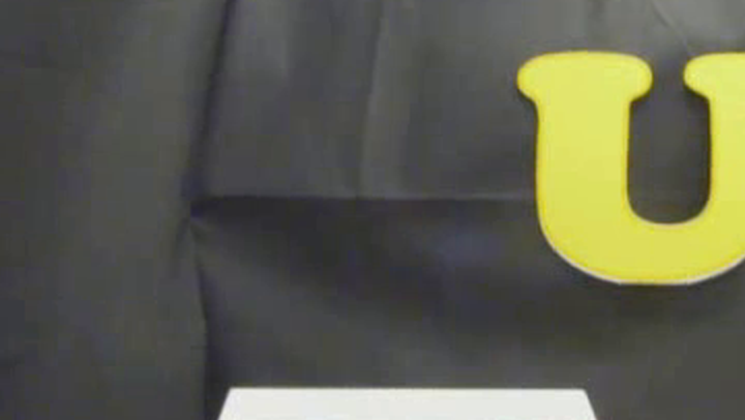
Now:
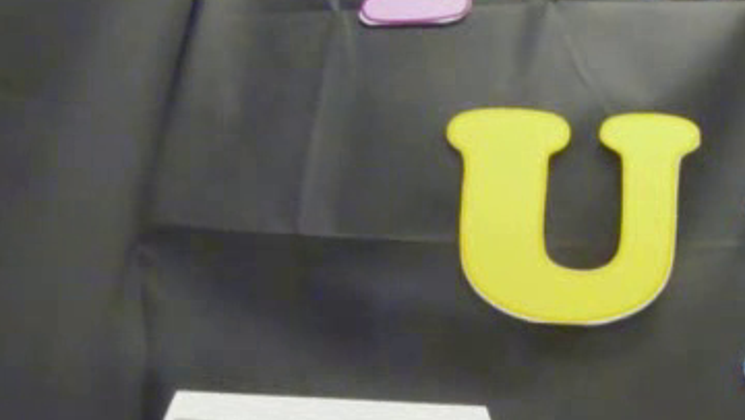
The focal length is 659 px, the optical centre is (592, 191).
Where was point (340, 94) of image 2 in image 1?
[399, 45]
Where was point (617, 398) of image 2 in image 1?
[712, 362]
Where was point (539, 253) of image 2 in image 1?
[623, 207]
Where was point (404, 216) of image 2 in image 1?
[476, 172]
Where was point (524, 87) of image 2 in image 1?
[599, 30]
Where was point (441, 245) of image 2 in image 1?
[518, 202]
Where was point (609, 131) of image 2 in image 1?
[693, 73]
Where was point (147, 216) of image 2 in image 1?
[199, 187]
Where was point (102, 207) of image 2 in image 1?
[149, 182]
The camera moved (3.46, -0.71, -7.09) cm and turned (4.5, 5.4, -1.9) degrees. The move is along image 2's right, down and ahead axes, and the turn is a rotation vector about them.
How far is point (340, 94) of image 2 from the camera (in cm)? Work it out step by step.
Match in image 1: (399, 45)
Lens distortion: too large to triangulate
Depth by eye ≈ 99.6 cm
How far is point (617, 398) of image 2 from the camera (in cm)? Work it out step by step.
Match in image 1: (712, 362)
Lens distortion: too large to triangulate
Depth by eye ≈ 90.4 cm
